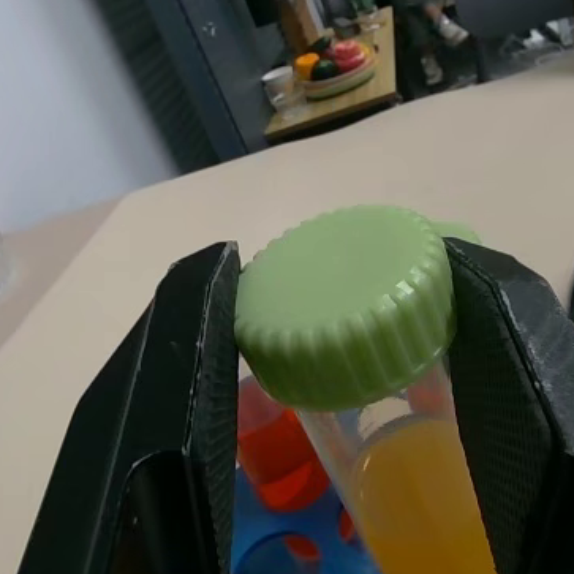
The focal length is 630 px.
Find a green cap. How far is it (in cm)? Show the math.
Location: (347, 299)
Edge pixels: (236, 336), (450, 283)
Size in pixels = √((450 - 236)² + (336 - 283)²) = 220 px
Real size ≈ 2.9 cm
Distance from the camera = focal length × real size / size in pixels = 630 × 2.9 / 220 = 8.3 cm
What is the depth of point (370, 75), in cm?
131.5
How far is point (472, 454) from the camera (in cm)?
7.9
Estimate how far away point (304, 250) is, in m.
0.094
